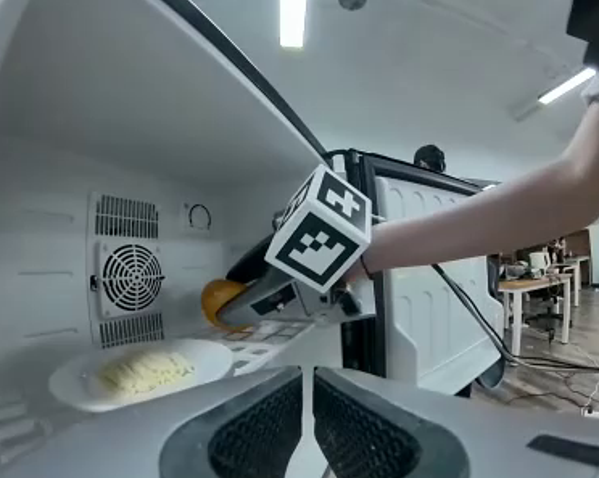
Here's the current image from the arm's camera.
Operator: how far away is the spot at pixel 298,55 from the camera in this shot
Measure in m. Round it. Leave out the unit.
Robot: 2.5
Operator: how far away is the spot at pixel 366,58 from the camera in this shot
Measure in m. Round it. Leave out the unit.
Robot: 2.5
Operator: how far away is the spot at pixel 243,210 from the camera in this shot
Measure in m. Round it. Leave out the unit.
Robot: 0.4
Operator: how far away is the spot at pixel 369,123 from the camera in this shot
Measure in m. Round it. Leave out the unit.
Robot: 2.7
